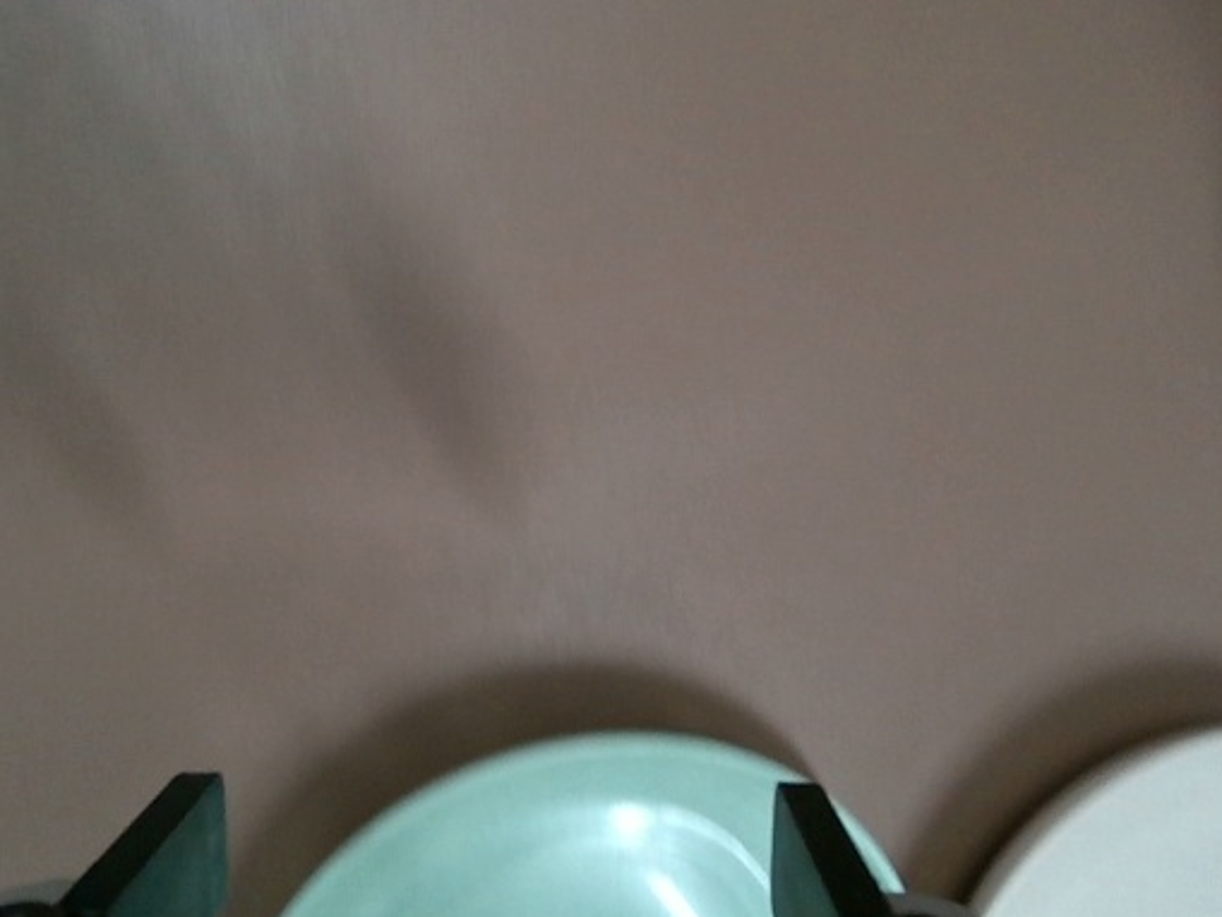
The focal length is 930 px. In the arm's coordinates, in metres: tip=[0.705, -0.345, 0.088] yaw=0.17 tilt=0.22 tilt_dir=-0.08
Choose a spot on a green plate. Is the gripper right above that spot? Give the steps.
Green plate: at (601, 850)
Going straight down, the gripper lands at: (451, 657)
Error right in the image ~ 0.040 m
Error up in the image ~ -0.061 m
Image right, in the arm's axes = (cos(yaw), sin(yaw)) = (cos(0.17), sin(0.17)) = (0.986, 0.169)
Image up, in the arm's axes = (-sin(yaw), cos(yaw)) = (-0.169, 0.986)
Move = error right * image right + error up * image up = 0.040 * (0.986, 0.169) + (-0.061) * (-0.169, 0.986) = (0.050, -0.053) m
Goal = tip + move = (0.705, -0.345) + (0.050, -0.053) = (0.755, -0.398) m
Distance to move = sqrt(0.050**2 + (-0.053)**2) = 0.073 m
Lined up (within 0.02 m)? 0.073 >= 0.02, so no
